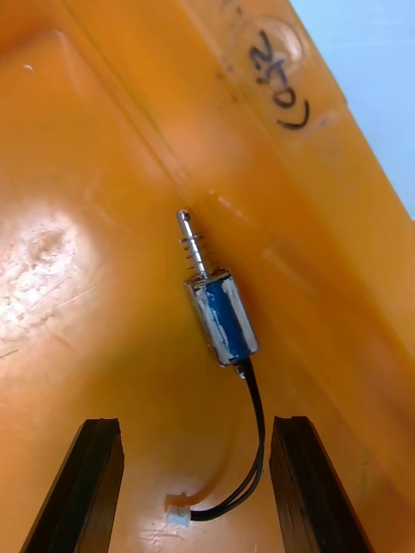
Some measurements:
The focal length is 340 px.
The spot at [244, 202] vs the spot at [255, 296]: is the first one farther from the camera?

no

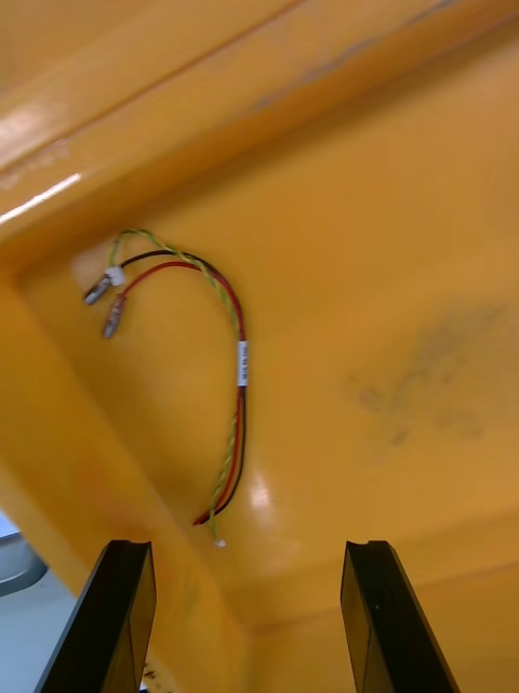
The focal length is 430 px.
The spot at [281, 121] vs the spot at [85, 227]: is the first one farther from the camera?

no

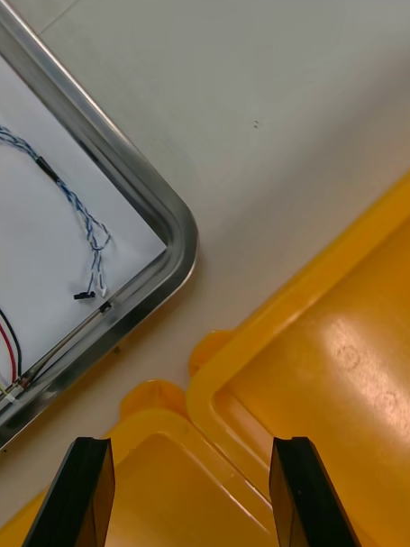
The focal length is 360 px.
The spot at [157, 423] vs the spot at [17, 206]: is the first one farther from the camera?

no

